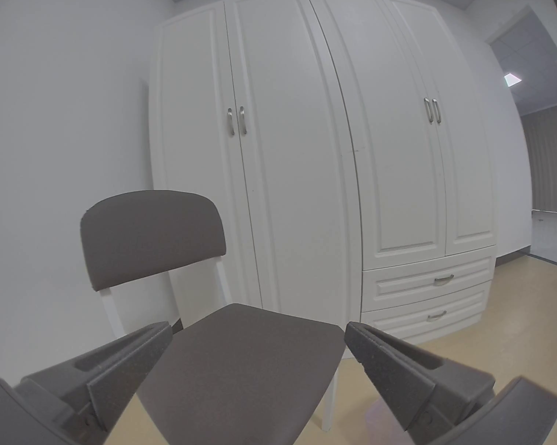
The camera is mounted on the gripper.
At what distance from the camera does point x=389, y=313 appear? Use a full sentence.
The camera is separated from point x=389, y=313 by 0.701 metres.

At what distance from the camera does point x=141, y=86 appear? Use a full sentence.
The camera is separated from point x=141, y=86 by 0.819 metres.

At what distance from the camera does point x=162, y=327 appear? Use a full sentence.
The camera is separated from point x=162, y=327 by 0.079 metres.

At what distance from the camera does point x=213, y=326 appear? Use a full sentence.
The camera is separated from point x=213, y=326 by 0.431 metres.

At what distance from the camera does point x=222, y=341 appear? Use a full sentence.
The camera is separated from point x=222, y=341 by 0.369 metres.

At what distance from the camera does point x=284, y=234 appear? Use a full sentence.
The camera is separated from point x=284, y=234 by 0.688 metres.

